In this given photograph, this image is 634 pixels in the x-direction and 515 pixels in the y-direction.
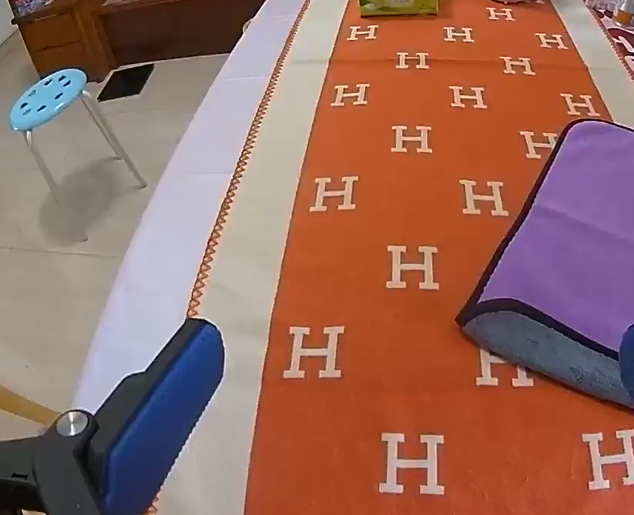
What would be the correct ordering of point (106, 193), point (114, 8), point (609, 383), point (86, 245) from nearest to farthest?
point (609, 383) → point (86, 245) → point (106, 193) → point (114, 8)

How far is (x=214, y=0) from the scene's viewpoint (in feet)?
6.263

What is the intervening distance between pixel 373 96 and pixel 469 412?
40.1 centimetres

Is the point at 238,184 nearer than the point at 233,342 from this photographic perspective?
No

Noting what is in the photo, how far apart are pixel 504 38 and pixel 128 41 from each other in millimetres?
2162

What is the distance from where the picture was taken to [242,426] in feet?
1.146

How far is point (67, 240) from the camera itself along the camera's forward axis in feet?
5.235

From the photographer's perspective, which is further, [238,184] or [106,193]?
[106,193]

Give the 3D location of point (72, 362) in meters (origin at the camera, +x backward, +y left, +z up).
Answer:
(-1.307, 0.768, -0.342)

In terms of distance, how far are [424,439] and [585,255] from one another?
0.220 m

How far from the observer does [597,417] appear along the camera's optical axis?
0.299 metres

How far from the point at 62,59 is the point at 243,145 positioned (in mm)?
2282

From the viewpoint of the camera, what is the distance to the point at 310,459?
12.84 inches

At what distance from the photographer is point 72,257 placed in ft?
5.075

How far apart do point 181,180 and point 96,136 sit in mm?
1700

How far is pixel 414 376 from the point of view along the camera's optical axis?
0.352m

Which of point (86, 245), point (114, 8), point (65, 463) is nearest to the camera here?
point (65, 463)

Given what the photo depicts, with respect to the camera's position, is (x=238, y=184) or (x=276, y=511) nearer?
(x=276, y=511)

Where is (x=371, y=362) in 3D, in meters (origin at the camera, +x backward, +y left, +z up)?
(-0.364, -0.040, -0.083)

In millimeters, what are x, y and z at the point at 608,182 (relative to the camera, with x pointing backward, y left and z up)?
(-420, -301, 72)

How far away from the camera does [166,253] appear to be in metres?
0.463

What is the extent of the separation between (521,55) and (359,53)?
0.783 feet

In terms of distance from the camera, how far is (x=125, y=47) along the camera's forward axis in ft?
7.201
